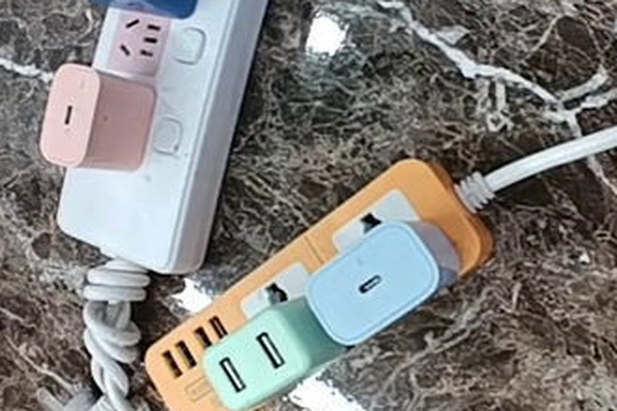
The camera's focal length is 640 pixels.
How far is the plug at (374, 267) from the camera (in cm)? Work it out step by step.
True size ~ 2.8 cm
Endpoints: (356, 242), (407, 314)
Size in pixels = sqrt((407 - 356)**2 + (314 - 242)**2) = 88 px
Depth = focal length * true size / size in pixels = 640 * 2.8 / 88 = 20.4 cm
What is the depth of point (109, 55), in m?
0.297
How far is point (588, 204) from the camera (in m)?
0.246
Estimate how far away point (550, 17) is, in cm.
26.0
